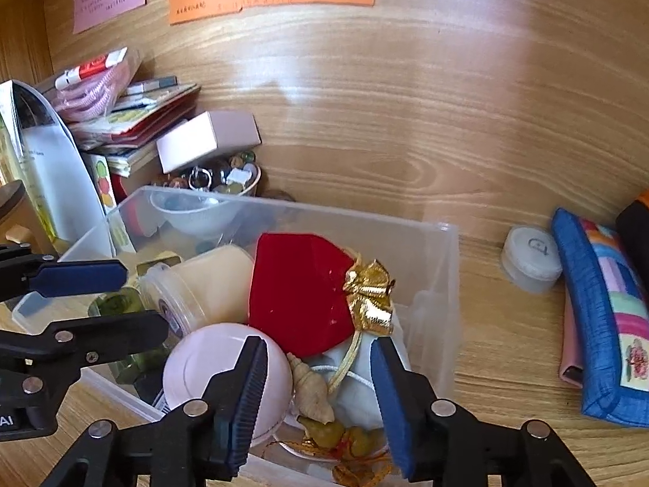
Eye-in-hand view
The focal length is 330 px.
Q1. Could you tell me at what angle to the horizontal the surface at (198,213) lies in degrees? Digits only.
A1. 84

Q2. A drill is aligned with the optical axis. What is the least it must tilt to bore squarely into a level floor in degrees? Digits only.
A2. 52

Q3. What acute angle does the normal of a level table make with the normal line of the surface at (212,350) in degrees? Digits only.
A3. 9

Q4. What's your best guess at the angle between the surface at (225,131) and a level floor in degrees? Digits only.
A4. 71

